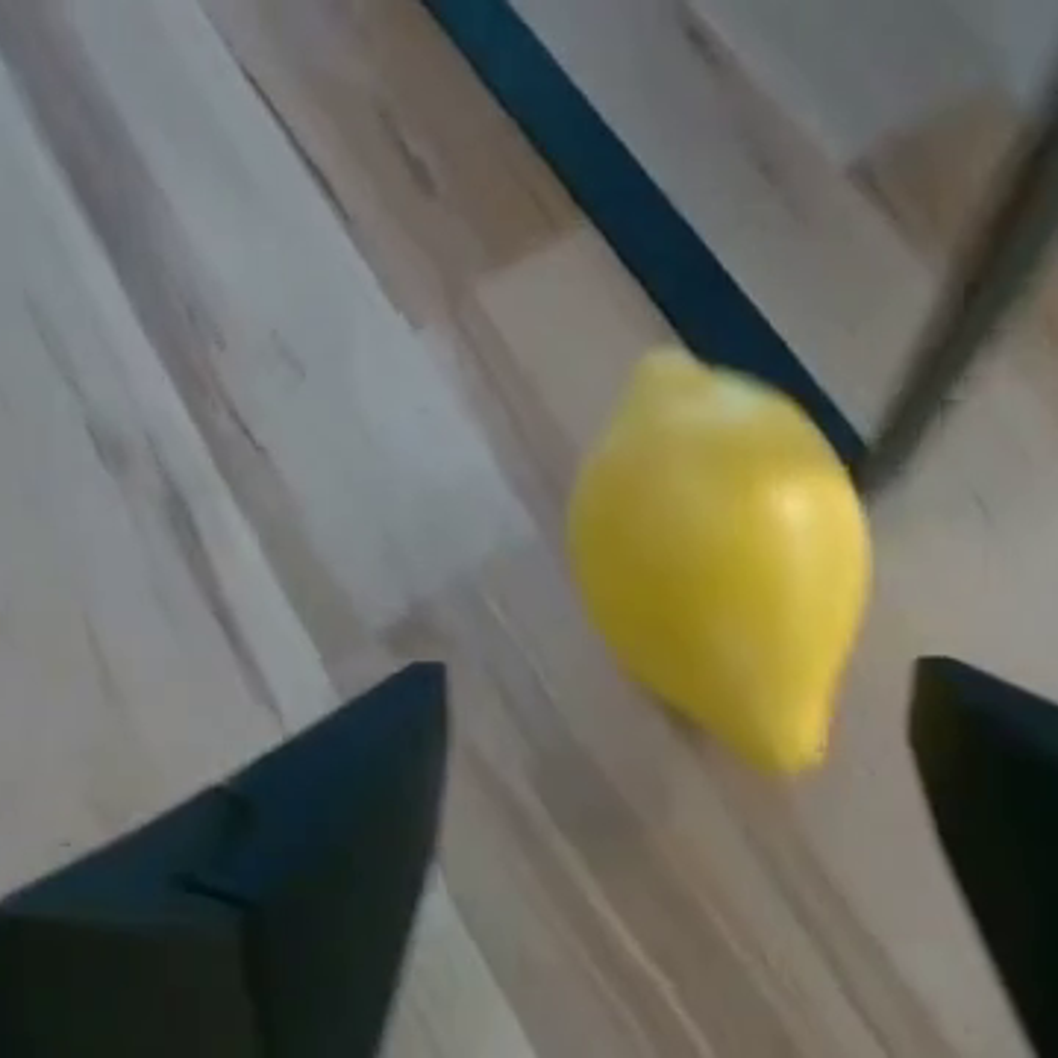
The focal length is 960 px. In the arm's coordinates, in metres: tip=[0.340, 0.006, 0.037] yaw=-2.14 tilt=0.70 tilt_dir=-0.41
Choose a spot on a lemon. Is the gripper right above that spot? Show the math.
Lemon: at (727, 559)
Going straight down, the gripper lands at: (705, 716)
Error right in the image ≈ 0.003 m
Error up in the image ≈ 0.019 m
Image right, in the arm's axes = (cos(yaw), sin(yaw)) = (cos(-2.14), sin(-2.14)) = (-0.539, -0.842)
Image up, in the arm's axes = (-sin(yaw), cos(yaw)) = (0.842, -0.539)
Move = error right × image right + error up × image up = 0.003 × (-0.539, -0.842) + 0.019 × (0.842, -0.539) = (0.014, -0.013) m
New position = tip + move = (0.340, 0.006) + (0.014, -0.013) = (0.354, -0.007) m
Distance to move = √(0.014² + (-0.013)²) = 0.019 m
Lined up (within 0.02 m)? 0.019 < 0.02, so yes
